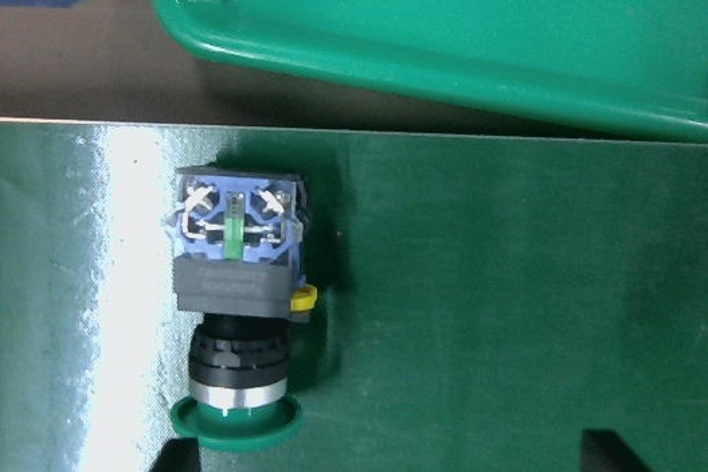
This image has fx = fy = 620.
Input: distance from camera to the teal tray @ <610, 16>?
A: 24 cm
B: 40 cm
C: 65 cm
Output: A
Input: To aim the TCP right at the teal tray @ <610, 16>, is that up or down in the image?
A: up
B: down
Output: A
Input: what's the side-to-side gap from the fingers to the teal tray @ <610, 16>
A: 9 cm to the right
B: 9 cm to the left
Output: A
